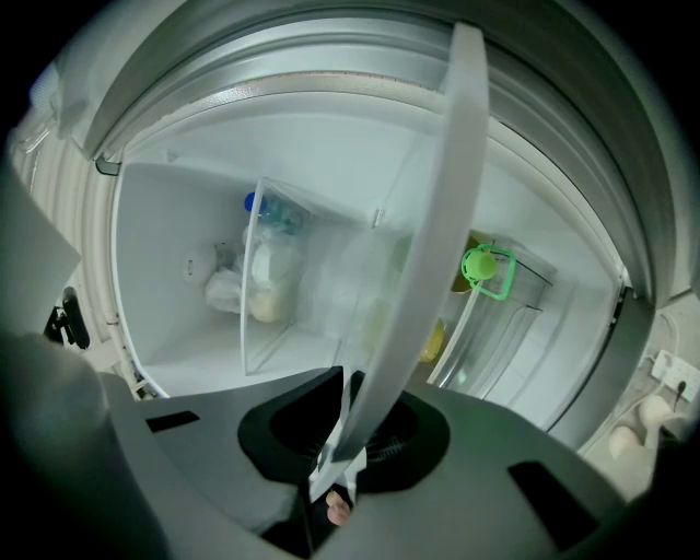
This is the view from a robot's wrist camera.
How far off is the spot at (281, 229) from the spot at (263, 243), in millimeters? 59 mm
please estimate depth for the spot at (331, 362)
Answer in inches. 17.9 in
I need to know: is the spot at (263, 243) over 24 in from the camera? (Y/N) N
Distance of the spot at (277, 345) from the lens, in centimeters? 45.9 cm
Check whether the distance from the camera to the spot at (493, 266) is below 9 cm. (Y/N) N
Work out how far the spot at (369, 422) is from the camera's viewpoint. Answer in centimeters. 6.1 cm
